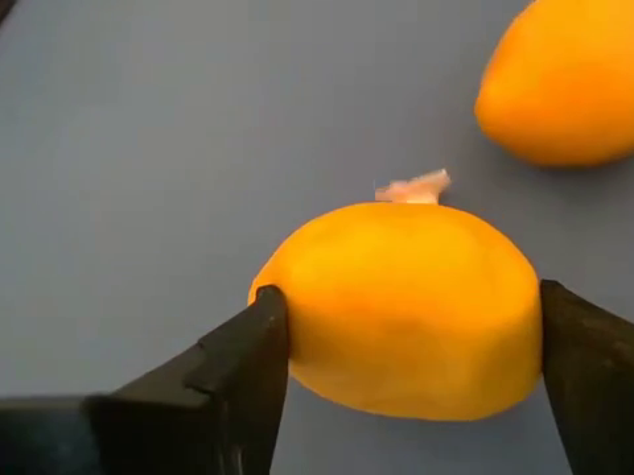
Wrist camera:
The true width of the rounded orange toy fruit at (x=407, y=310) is 63 millimetres.
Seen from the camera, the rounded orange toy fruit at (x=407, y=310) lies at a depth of 93 millimetres.
